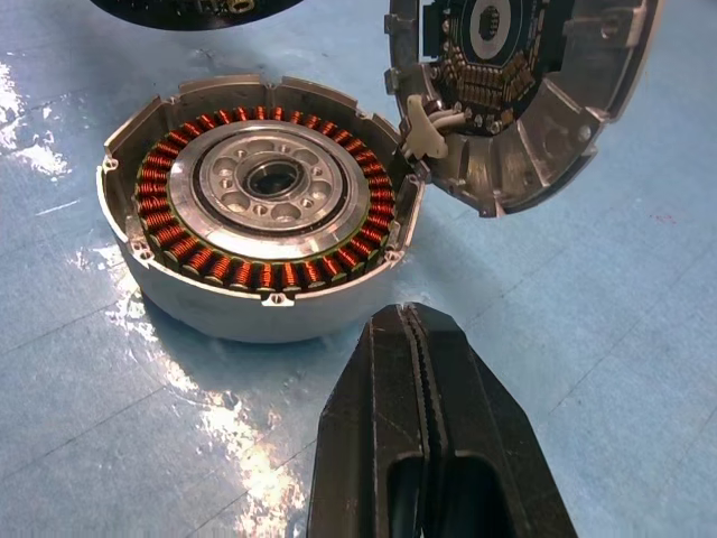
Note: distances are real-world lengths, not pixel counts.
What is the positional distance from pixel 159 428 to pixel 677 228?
235mm

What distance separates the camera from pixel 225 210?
130mm

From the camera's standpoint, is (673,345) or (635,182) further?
(635,182)

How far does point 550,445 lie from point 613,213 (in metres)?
0.13

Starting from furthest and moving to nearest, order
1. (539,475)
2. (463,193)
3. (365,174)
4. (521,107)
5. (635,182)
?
1. (635,182)
2. (365,174)
3. (463,193)
4. (521,107)
5. (539,475)

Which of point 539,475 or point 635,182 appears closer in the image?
point 539,475

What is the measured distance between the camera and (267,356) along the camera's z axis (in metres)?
0.14

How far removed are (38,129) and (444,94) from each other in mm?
166

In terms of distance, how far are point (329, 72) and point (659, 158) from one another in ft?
0.62

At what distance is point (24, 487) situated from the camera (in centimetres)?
10.9

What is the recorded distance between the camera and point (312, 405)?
0.13 m

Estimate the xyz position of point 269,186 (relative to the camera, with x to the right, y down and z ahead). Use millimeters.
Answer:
(-27, -27, 143)

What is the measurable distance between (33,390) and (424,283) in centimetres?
12.8

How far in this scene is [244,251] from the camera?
122 millimetres

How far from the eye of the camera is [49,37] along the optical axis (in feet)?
0.71

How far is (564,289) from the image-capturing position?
17.5cm

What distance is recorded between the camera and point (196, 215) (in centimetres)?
12.7

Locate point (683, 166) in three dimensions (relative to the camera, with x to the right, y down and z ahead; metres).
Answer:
(0.184, -0.057, 0.241)

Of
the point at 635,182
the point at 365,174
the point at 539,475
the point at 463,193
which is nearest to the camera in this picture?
the point at 539,475

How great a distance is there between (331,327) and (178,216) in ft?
0.18

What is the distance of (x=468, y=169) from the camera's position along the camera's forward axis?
0.401 ft

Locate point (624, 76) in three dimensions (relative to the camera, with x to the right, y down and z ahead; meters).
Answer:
(0.048, -0.034, 0.076)
